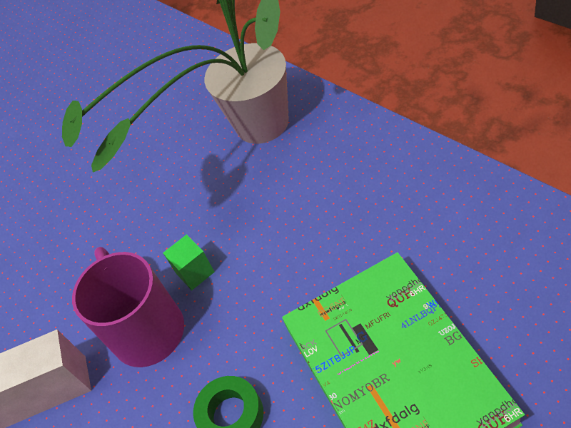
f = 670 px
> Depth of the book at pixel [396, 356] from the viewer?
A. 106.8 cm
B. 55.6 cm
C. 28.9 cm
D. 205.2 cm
B. 55.6 cm
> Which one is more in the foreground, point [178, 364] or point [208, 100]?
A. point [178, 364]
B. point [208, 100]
A. point [178, 364]
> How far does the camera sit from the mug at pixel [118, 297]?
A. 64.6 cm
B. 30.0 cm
A. 64.6 cm
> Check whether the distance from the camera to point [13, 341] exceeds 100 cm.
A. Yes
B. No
B. No
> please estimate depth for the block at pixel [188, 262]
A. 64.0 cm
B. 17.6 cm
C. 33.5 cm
A. 64.0 cm
